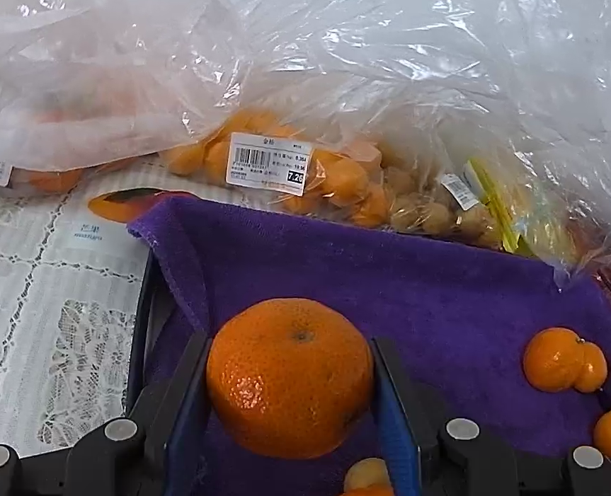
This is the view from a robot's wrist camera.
> distance from camera to the spot at pixel [477, 122] (inches)? A rough figure will do. Number only.
10
> Estimate how far from the lens the mandarin @ [289, 377] is. Use inches. A rough figure will do. Number only.
4
> What's the as-the-crow-flies distance from the mandarin @ [289, 377] to the spot at pixel [109, 347] (inches)? A rough figure will do. Number only.
5
> Need the camera-distance difference: the spot at pixel [483, 328] minus the spot at pixel [385, 382]. Use inches. A rough figure will do. Number only.
7
> Does the gap between the lens and the spot at pixel [102, 443] exceed 3.7 inches? (yes/no)
no
> Which has the larger depth value, the spot at pixel [161, 78] or the spot at pixel [591, 225]?
spot at pixel [591, 225]
> depth from camera for the spot at pixel [109, 347]
Use inches. A rough figure will do. Number only.
7
